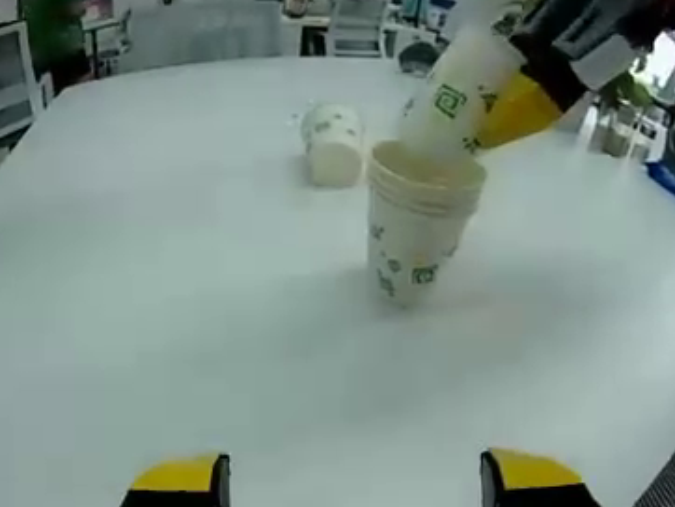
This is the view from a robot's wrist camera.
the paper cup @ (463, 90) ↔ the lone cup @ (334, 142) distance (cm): 20
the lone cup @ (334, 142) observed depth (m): 0.37
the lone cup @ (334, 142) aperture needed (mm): 60
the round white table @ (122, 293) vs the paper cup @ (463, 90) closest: paper cup
